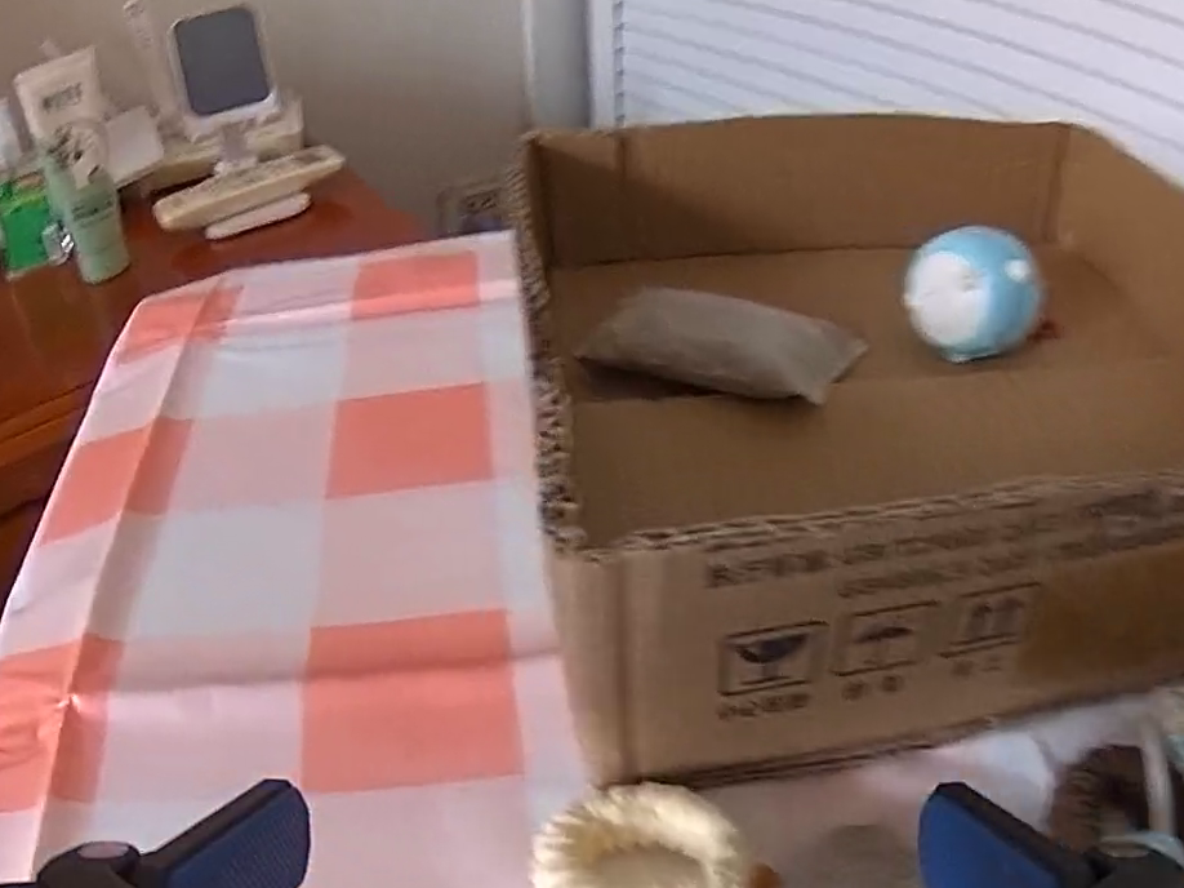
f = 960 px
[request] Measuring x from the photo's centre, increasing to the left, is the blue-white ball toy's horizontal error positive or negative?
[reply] negative
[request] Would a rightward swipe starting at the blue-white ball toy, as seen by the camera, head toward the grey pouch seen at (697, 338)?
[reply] no
